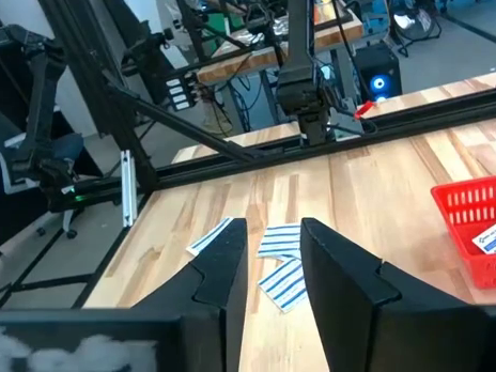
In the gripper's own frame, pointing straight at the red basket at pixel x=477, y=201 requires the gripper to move down.
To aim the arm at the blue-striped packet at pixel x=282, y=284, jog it 3.3 cm to the right and 21.5 cm down.
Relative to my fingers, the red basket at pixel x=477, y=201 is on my right.
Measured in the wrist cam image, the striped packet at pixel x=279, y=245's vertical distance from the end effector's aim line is 20.4 cm down.
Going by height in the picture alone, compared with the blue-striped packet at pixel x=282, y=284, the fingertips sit higher.
